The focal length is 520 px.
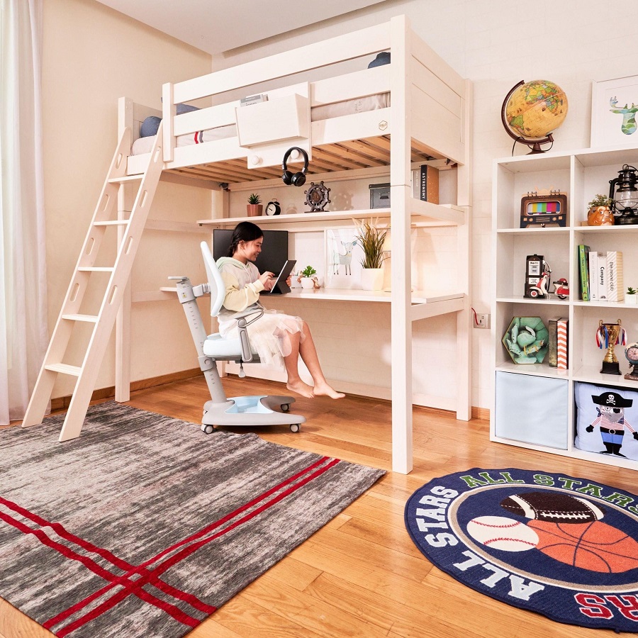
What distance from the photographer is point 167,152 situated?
3248 millimetres

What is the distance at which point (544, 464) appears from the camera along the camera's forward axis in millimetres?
2461

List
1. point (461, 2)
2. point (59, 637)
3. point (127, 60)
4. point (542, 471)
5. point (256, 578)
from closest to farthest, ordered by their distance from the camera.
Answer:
point (59, 637), point (256, 578), point (542, 471), point (461, 2), point (127, 60)

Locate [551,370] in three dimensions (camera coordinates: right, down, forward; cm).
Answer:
(120, 27, 269)

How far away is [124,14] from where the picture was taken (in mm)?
3688

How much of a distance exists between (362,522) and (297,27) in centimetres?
341

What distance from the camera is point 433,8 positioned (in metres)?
3.24

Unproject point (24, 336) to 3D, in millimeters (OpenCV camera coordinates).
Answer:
(-1750, 103, 3084)

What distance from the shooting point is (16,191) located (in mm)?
3025

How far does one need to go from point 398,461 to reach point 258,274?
4.96ft

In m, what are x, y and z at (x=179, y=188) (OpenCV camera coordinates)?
(-1.11, -1.04, 4.14)

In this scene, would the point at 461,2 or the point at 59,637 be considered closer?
the point at 59,637

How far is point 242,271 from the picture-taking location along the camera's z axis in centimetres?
302

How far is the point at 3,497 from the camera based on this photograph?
7.00ft

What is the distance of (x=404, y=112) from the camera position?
2.29 metres

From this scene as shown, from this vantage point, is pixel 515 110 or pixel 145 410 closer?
pixel 515 110

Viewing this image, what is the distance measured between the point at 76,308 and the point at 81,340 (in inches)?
16.1

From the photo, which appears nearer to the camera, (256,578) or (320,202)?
(256,578)

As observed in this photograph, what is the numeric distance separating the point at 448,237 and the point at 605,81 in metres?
1.13

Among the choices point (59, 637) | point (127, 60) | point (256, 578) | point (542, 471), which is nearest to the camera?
point (59, 637)

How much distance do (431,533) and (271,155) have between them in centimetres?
200

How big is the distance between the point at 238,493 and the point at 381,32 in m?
2.12

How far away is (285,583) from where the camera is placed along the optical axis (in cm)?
156
